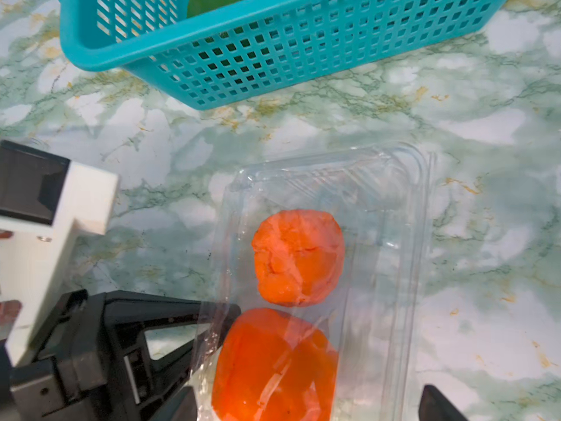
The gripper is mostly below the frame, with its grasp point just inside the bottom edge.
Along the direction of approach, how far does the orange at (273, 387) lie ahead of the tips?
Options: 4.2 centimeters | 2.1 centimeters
4.2 centimeters

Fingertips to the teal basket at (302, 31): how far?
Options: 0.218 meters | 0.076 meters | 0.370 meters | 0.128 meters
0.218 meters

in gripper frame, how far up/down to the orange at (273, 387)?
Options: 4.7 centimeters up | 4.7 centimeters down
4.7 centimeters down

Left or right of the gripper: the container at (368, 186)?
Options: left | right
right

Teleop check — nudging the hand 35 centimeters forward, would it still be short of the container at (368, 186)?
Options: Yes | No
No

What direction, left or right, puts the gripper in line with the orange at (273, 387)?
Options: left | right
left

